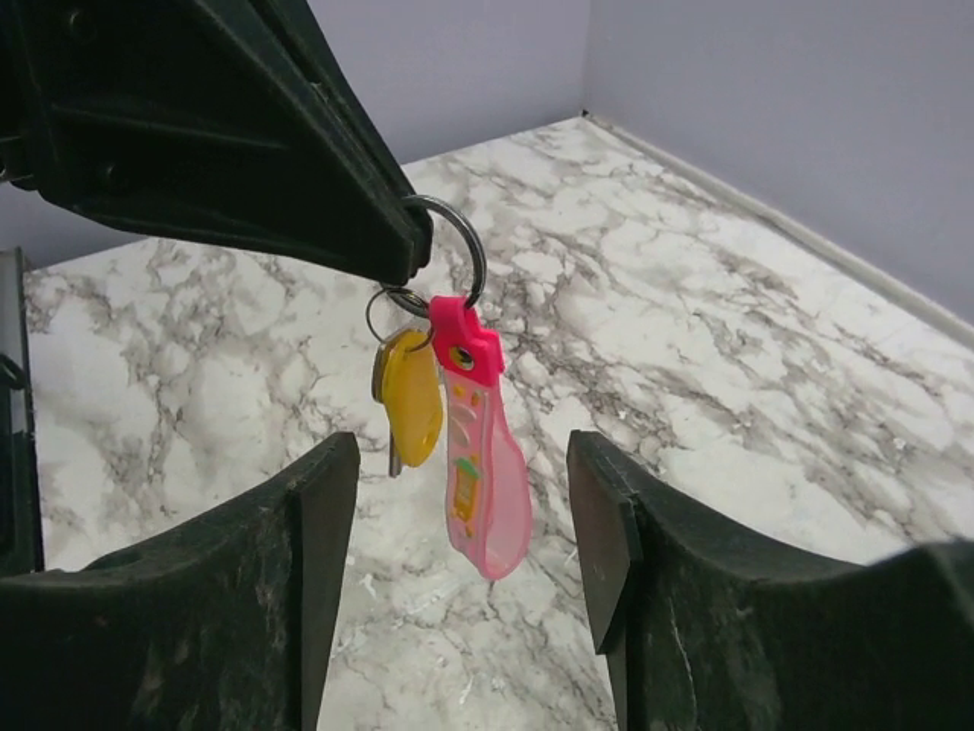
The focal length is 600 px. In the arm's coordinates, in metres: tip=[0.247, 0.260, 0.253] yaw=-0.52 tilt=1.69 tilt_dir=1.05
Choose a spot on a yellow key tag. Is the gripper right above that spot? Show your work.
Yellow key tag: pixel (411, 379)
Going straight down, the gripper lands at: (465, 521)
Error right in the picture ≈ -0.012 m
Error up in the picture ≈ 0.013 m
Picture right, in the arm's axes = (cos(yaw), sin(yaw)) = (cos(-0.52), sin(-0.52)) = (0.868, -0.497)
Picture up, in the arm's axes = (-sin(yaw), cos(yaw)) = (0.497, 0.868)
Move = error right × picture right + error up × picture up = -0.012 × (0.868, -0.497) + 0.013 × (0.497, 0.868) = (-0.004, 0.017) m
Goal = tip + move = (0.247, 0.260) + (-0.004, 0.017) = (0.243, 0.277) m
Distance to move = √((-0.004)² + 0.017²) = 0.017 m
Lined up (within 0.02 m)? 0.017 < 0.02, so yes
